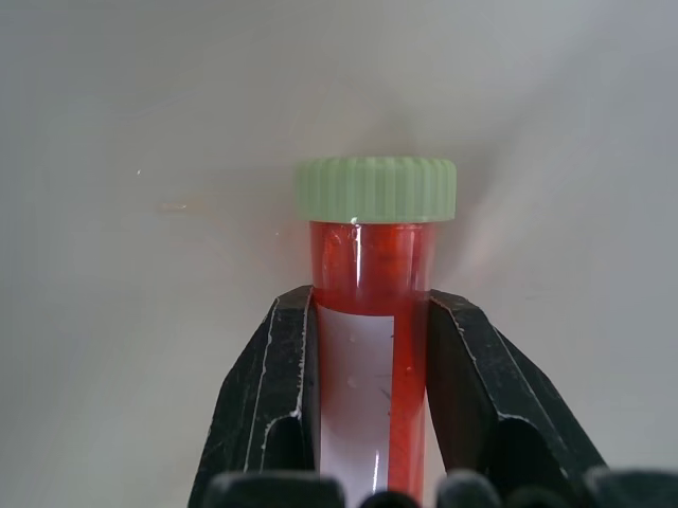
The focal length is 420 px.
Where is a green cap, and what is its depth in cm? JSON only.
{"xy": [356, 189], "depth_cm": 7.7}
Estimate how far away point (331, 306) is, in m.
0.085
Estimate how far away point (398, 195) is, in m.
0.077
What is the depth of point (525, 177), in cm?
11.3
